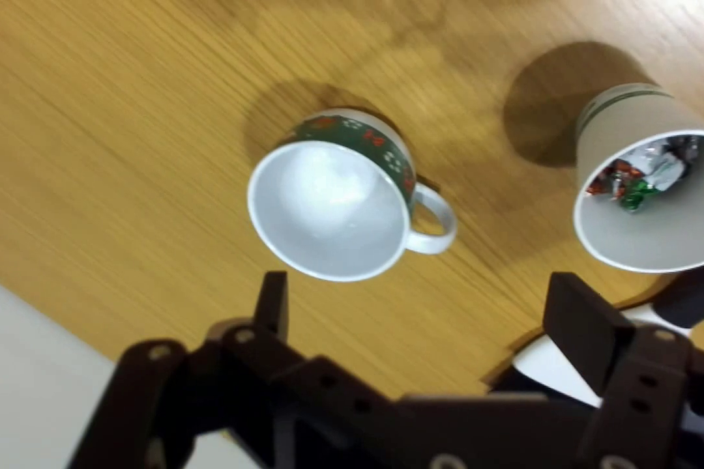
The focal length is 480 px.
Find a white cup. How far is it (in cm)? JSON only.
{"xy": [335, 193], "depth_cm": 41.7}
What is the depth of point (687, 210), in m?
0.284
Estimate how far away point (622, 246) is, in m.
0.281
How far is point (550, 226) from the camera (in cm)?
39.5
